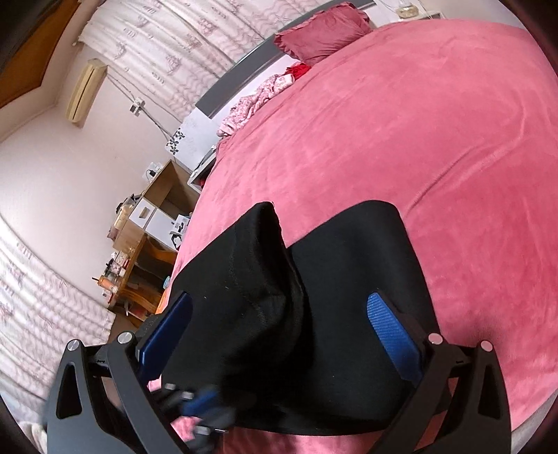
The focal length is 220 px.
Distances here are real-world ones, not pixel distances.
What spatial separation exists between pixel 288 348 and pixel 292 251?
9.7 centimetres

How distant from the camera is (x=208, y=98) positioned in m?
1.497

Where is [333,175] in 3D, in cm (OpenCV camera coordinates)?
(8.1, -8.7, 30.4)

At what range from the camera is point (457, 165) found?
16.5cm

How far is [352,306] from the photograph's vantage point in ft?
0.470

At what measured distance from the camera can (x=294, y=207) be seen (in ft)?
1.080

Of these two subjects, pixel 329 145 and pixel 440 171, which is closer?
pixel 440 171

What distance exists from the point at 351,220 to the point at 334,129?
11.04 inches

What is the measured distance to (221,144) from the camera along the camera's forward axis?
1.386 metres

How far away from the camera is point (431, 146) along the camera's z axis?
20.1cm

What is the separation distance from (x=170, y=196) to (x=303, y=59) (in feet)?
6.510

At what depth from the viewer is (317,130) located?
0.429 m

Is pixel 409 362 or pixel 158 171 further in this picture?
pixel 158 171

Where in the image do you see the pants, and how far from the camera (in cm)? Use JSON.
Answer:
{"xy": [348, 279], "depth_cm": 15.9}

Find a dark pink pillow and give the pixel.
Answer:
[324, 31]

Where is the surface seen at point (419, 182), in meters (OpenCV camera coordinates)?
(0.154, -0.057, 0.195)

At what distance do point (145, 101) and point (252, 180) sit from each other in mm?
1992

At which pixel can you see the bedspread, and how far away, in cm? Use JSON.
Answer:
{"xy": [418, 139], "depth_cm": 22.0}

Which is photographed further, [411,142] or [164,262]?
[164,262]

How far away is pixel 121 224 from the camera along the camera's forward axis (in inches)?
54.04
